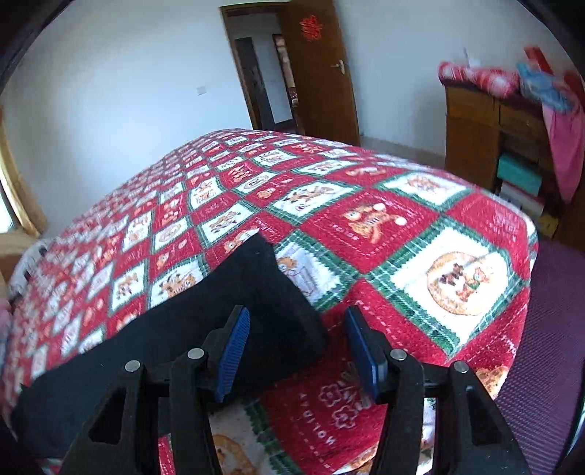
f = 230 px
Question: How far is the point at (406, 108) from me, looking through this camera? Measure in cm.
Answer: Somewhere near 147.2 cm.

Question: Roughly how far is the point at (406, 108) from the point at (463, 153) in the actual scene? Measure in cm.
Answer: Estimated: 93.0 cm.

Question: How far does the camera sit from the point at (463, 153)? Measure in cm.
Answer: Estimated at 86.6 cm.

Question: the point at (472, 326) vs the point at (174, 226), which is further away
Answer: Farther: the point at (174, 226)

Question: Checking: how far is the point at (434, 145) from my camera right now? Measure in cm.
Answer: The point at (434, 145) sits about 145.7 cm away.

